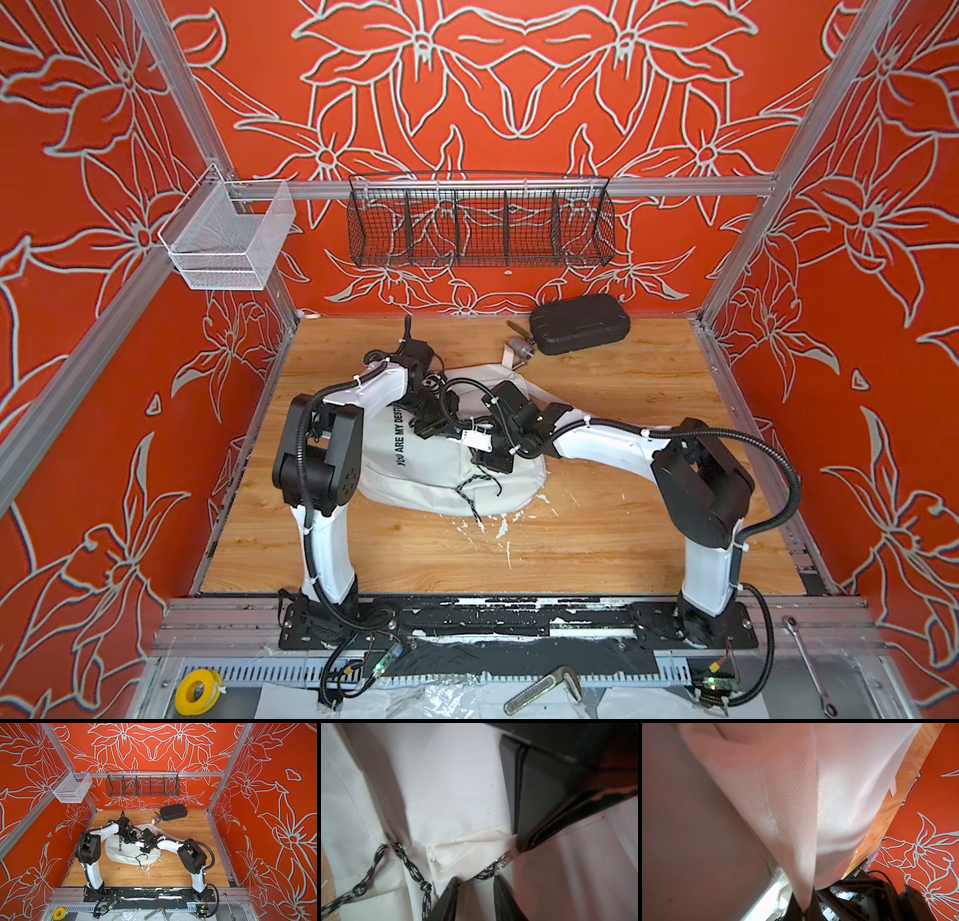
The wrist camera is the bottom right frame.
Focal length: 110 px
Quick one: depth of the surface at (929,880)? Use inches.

22.1in

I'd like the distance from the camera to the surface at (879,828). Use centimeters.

44.2cm

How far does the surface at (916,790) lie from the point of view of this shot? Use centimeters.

53.2cm

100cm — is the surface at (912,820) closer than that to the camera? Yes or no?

yes

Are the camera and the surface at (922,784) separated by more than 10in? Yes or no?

yes

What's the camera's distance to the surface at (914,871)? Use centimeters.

60.2cm

